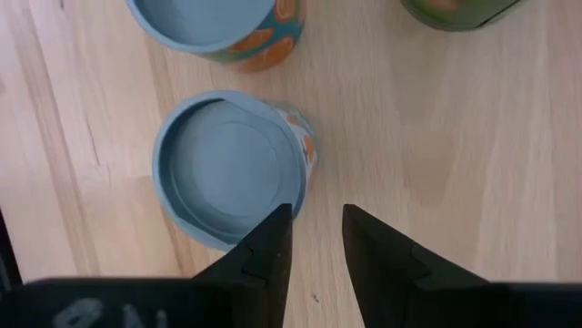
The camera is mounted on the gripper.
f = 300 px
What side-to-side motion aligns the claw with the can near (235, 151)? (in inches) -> left 1.3in
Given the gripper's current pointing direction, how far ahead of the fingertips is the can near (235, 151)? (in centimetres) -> 2.2cm
